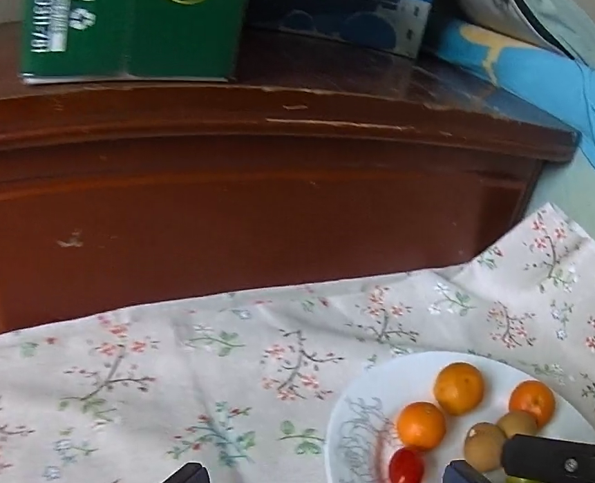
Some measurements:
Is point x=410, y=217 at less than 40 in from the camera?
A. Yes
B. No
A. Yes
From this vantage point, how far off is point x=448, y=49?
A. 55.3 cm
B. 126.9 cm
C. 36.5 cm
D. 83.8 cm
A. 55.3 cm
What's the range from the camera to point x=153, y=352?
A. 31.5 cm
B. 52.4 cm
A. 31.5 cm
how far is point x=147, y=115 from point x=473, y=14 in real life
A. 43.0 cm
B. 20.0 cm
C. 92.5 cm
A. 43.0 cm
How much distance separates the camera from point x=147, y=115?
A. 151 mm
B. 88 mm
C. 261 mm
C. 261 mm
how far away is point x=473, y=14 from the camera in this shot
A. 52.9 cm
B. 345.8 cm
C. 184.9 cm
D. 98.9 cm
A. 52.9 cm
